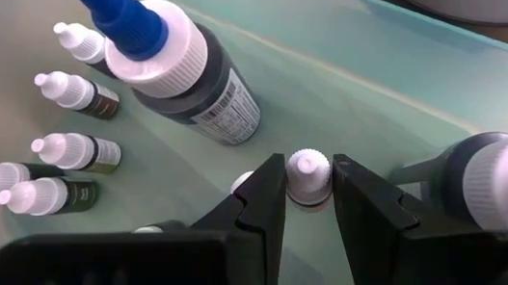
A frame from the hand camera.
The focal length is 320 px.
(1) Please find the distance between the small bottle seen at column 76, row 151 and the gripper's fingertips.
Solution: 11.7 centimetres.
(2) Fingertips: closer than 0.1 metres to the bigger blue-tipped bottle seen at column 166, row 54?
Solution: Yes.
